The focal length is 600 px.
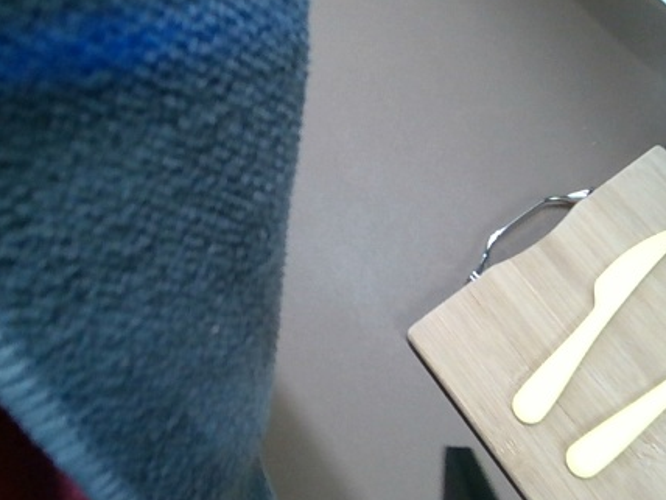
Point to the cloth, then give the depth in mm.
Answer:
(56,178), 70 mm

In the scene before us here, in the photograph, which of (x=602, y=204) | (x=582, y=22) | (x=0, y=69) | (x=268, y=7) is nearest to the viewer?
(x=0, y=69)

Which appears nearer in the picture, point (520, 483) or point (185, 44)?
point (185, 44)

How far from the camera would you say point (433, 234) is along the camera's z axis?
17.88 inches

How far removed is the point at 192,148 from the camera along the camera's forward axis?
83mm

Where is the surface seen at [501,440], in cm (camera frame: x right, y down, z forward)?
(11.3, 12.7, 40.6)

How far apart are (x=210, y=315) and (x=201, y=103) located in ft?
0.108

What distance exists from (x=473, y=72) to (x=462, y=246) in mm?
145

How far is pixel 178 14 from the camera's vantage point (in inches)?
2.95

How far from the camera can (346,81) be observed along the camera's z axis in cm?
48.9

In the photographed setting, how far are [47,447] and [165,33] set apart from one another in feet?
0.181

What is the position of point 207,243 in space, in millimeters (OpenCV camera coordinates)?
(-19, -1, 90)

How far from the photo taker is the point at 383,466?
0.418 meters

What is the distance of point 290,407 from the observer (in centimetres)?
43.1

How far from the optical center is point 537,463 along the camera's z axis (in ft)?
1.315

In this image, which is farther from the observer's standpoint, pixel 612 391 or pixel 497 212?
pixel 497 212

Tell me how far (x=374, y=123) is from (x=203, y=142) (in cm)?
40.7

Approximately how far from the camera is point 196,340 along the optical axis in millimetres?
93
